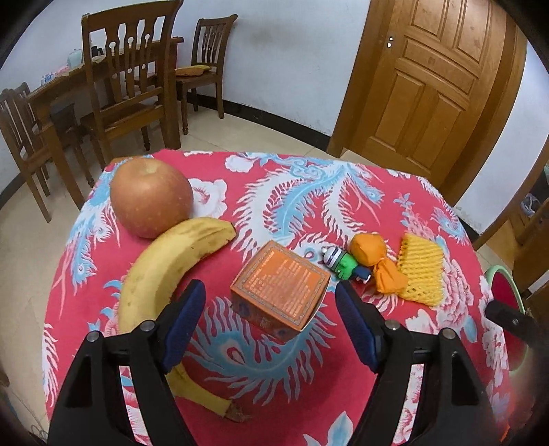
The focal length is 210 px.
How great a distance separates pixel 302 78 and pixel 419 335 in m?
1.502

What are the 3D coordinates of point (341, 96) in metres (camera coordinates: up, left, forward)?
(0.827, -0.433, 1.093)

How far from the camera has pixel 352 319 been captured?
0.284 ft

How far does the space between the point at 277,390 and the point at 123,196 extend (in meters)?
0.181

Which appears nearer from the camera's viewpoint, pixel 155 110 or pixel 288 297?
pixel 288 297

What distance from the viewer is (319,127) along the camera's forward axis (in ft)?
4.384

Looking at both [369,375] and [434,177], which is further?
[434,177]

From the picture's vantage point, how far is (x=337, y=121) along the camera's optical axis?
1.212 metres

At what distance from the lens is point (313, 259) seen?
188 millimetres

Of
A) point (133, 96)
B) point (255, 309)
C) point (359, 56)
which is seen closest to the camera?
point (255, 309)

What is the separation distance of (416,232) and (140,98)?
1.016 meters

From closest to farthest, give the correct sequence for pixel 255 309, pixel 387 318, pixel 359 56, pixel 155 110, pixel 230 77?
pixel 255 309
pixel 387 318
pixel 155 110
pixel 359 56
pixel 230 77

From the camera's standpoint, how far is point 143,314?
0.104 metres

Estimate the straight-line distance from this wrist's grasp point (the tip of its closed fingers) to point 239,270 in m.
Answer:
0.048

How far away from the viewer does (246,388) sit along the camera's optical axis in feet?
0.368

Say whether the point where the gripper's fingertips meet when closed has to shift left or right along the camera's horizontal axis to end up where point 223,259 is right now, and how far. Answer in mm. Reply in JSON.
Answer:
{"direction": "left", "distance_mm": 41}

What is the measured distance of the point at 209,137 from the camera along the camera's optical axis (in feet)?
4.504

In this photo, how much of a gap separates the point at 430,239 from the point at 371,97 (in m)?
1.364

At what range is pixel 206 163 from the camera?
0.254 m

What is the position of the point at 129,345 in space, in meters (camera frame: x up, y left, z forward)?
(-0.047, 0.058, 0.060)

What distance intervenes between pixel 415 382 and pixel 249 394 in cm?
14.3

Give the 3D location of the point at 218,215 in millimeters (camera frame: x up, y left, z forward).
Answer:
(12, 54, 203)

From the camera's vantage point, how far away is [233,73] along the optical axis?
52.71 inches

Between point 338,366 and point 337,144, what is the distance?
1421 mm

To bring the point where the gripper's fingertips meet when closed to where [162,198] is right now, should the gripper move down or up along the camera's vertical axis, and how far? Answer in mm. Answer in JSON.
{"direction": "up", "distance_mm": 57}

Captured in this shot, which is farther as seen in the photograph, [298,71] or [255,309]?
[298,71]

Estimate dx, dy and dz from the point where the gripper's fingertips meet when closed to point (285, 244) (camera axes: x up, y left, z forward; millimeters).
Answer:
(19, -12, 61)
